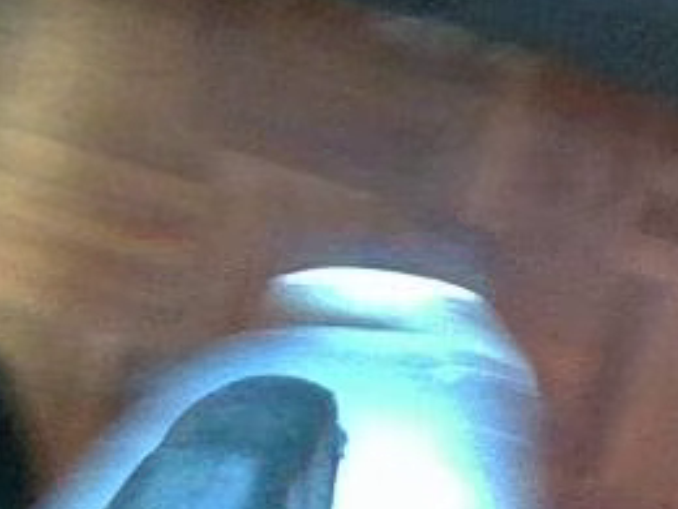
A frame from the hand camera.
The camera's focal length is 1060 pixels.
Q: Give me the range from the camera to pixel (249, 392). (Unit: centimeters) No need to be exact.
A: 9 cm
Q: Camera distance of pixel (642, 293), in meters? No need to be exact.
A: 0.63 m
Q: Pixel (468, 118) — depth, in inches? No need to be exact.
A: 25 in
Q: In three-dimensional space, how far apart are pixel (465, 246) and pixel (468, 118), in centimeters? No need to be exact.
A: 8 cm
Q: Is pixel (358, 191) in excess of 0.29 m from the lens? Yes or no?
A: yes
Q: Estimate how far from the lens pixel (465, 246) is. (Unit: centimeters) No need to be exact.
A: 65 cm
